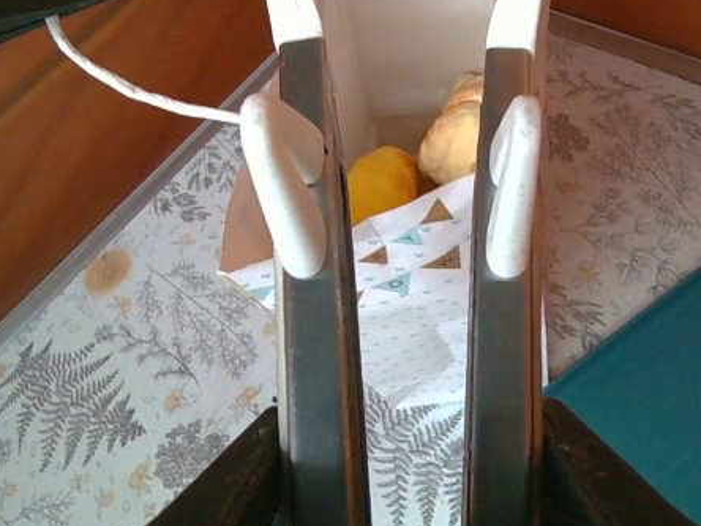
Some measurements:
Pixel (632, 163) lies at roughly 47.6 cm from the camera.
Between pixel (483, 477) and pixel (11, 485), the one closer to the camera is pixel (483, 477).
Pixel (114, 188) appears at a camera distance of 66.0 cm.
